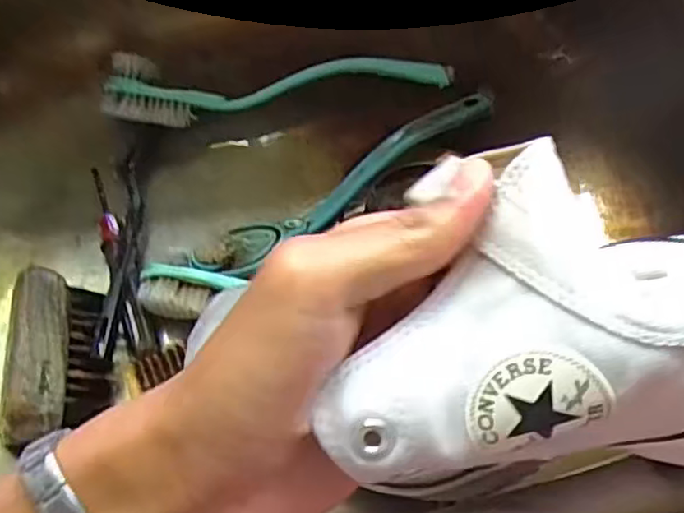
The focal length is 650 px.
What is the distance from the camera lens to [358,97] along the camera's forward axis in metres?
0.46

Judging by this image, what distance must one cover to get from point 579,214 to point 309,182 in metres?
0.28

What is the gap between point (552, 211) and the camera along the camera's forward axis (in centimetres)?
18.0

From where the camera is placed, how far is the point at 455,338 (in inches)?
7.06

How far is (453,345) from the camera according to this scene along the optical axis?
17.9 cm

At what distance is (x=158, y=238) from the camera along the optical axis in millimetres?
415

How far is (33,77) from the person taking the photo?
0.42 meters

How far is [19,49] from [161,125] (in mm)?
94

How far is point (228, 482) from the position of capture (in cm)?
17.9

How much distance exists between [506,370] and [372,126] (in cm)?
31.6

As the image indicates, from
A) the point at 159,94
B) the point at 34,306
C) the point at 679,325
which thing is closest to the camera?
the point at 679,325

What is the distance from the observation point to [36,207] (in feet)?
1.42

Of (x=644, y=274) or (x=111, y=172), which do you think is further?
(x=111, y=172)

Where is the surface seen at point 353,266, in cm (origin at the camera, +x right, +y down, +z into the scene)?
(0.3, 0.3, 16.9)

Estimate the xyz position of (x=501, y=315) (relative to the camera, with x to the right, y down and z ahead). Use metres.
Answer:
(0.044, 0.016, 0.175)

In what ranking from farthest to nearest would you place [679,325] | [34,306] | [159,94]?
[159,94]
[34,306]
[679,325]

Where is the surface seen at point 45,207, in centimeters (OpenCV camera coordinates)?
(-19.4, -3.2, 43.6)

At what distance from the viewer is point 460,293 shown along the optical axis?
0.19 metres

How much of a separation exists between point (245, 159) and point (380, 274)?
29.5 centimetres

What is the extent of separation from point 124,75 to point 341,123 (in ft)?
0.48

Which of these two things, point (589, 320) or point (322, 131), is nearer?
point (589, 320)

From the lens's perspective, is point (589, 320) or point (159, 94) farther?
point (159, 94)

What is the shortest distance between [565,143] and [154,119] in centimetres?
27.8
